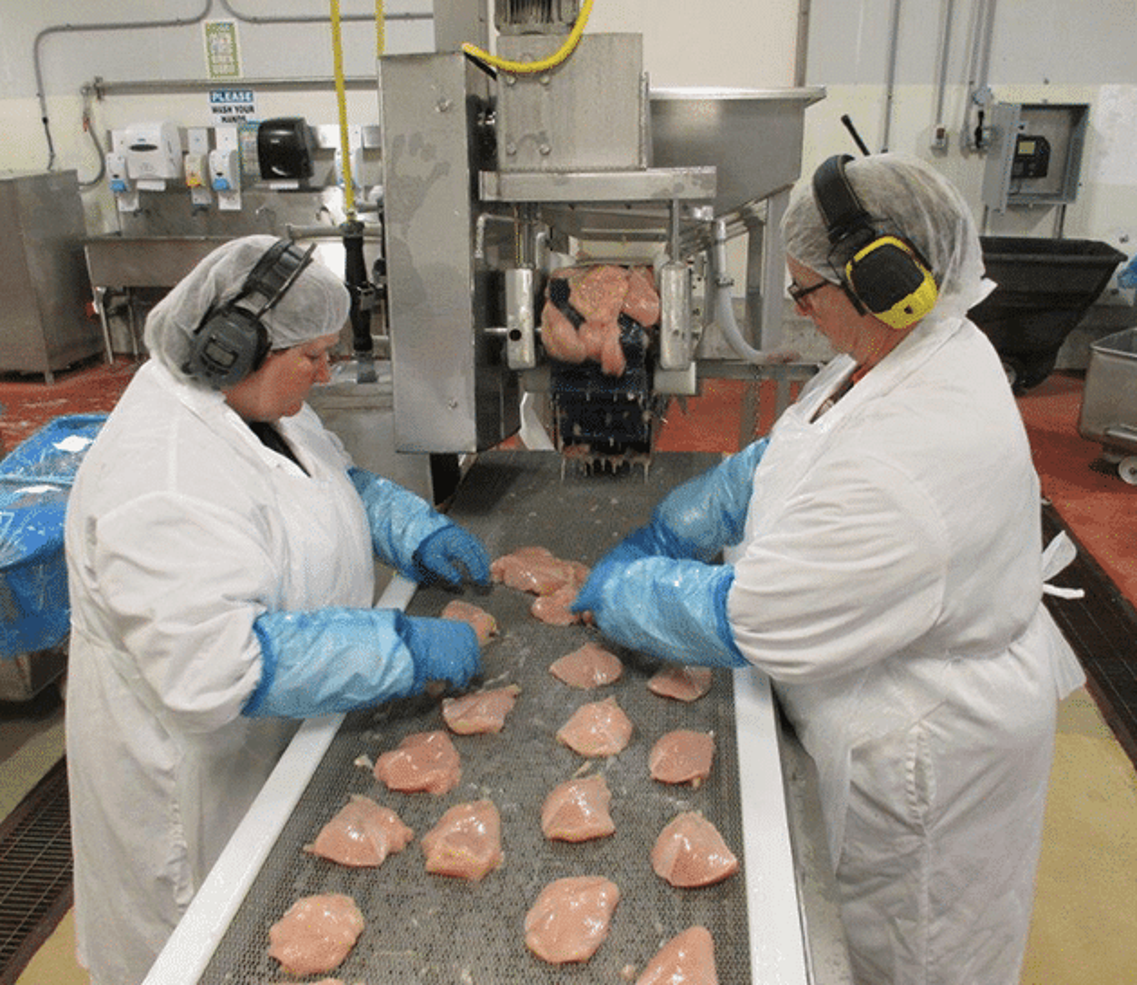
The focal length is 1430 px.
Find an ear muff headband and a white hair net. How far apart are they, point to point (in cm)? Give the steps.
Ear muff headband: at (870, 253), depth ~ 169.4 cm
White hair net: at (905, 217), depth ~ 172.2 cm
Difference in the image plane ~ 6.8 cm
Depth difference = 172.2 - 169.4 = 2.8 cm
Total distance = sqrt(difference in the image plane**2 + depth difference**2) = sqrt(6.8**2 + 2.8**2) = 7.4 cm
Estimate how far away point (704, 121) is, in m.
2.369
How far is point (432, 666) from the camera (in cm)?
187.9
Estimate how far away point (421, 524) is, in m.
2.214
